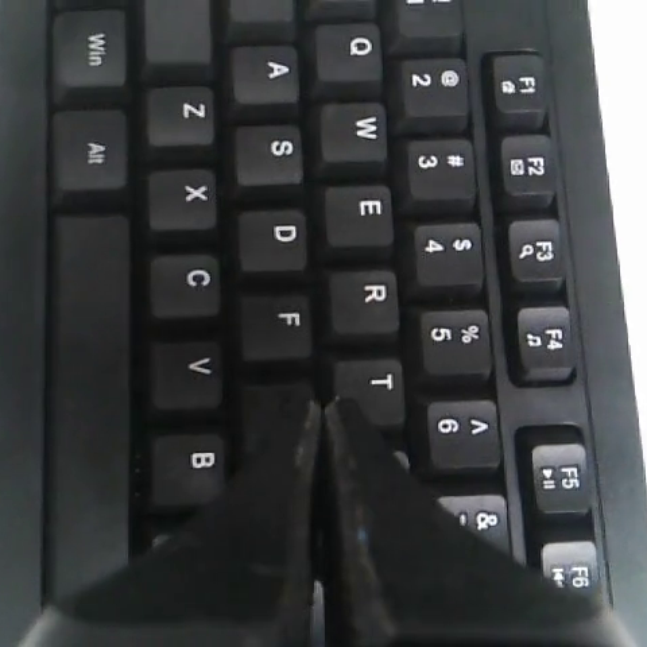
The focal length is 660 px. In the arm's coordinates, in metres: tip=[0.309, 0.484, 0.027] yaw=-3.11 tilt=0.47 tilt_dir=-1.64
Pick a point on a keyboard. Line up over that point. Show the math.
Keyboard: pixel (247, 202)
Spot straight below the gripper: (314, 468)
Gap right in the picture ≈ -0.015 m
Gap up in the picture ≈ 0.057 m
Picture right, in the arm's axes = (cos(yaw), sin(yaw)) = (cos(-3.11), sin(-3.11)) = (-1.000, -0.032)
Picture up, in the arm's axes = (-sin(yaw), cos(yaw)) = (0.032, -1.000)
Move = gap right * picture right + gap up * picture up = -0.015 * (-1.000, -0.032) + 0.057 * (0.032, -1.000) = (0.017, -0.057) m
New position = tip + move = (0.309, 0.484) + (0.017, -0.057) = (0.326, 0.427) m
Length of the move = sqrt(0.017^2 + (-0.057)^2) = 0.059 m
Lined up before moving (within 0.02 m)? 0.059 >= 0.02, so no
